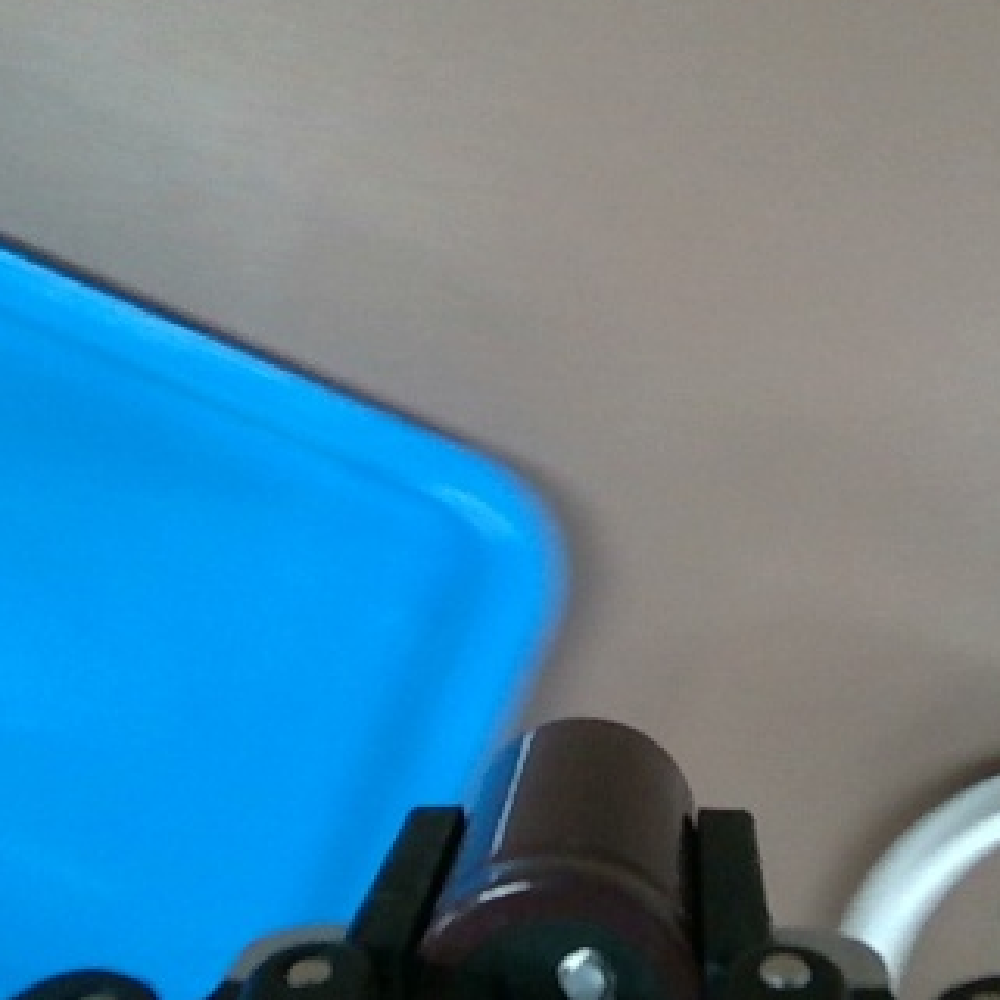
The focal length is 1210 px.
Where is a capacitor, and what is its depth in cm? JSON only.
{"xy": [562, 973], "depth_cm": 12.7}
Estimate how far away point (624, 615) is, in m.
0.367
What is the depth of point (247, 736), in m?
0.370
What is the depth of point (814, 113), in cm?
34.9
